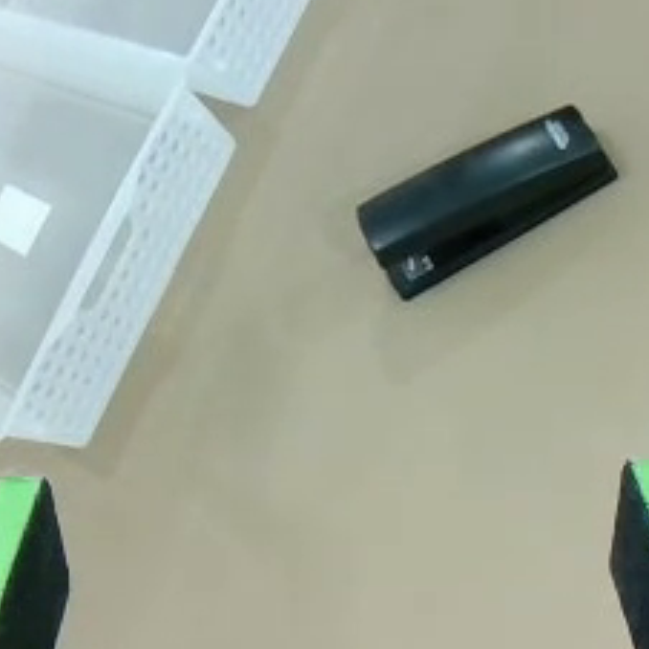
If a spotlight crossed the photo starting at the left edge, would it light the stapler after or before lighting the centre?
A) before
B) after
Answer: B
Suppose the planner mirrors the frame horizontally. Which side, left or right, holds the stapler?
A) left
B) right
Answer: A
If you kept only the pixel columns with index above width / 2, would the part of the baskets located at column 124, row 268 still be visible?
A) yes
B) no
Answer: B
